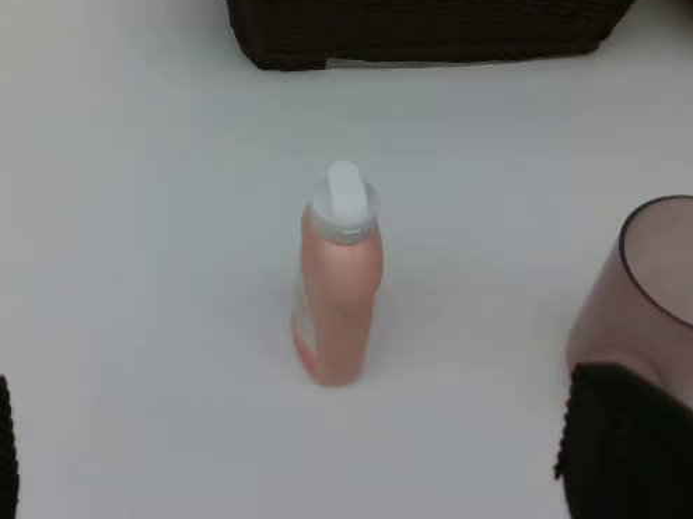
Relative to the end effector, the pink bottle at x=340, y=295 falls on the right.
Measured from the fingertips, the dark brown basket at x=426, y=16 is 0.406 metres away.
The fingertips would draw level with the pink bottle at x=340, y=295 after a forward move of 0.198 metres.
